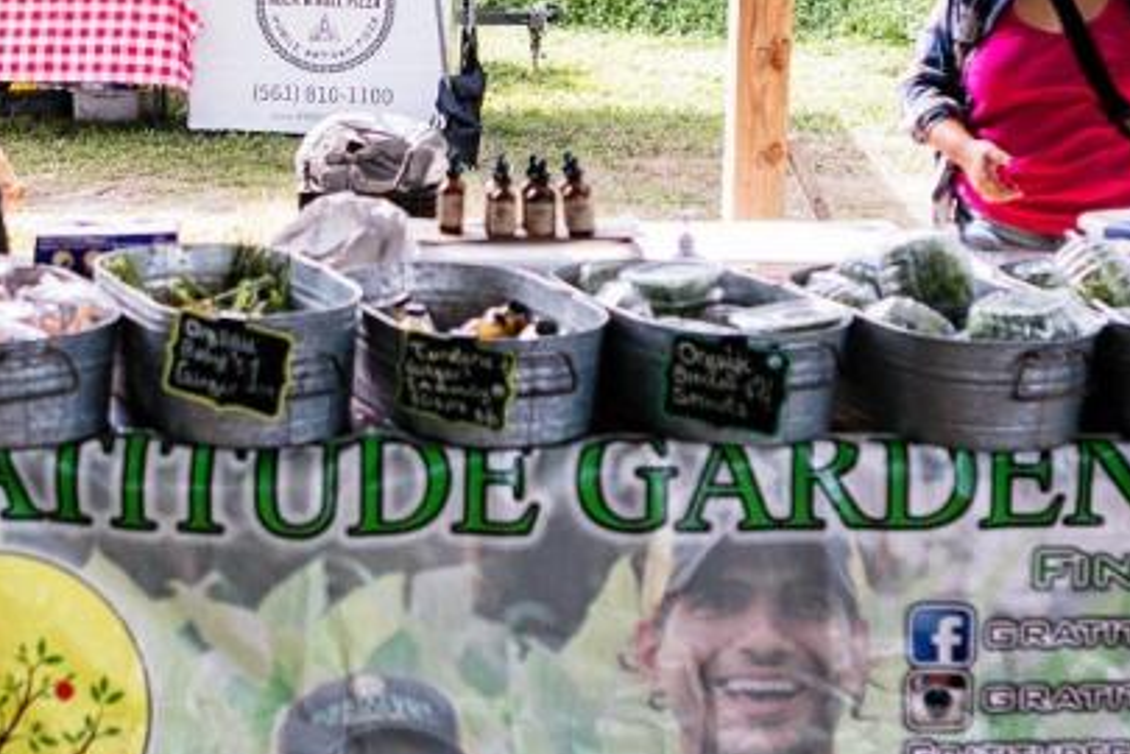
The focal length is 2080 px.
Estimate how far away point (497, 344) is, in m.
2.670
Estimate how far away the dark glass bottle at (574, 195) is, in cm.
423.8
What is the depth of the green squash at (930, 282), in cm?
292.2
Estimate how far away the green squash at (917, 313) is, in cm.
274.0
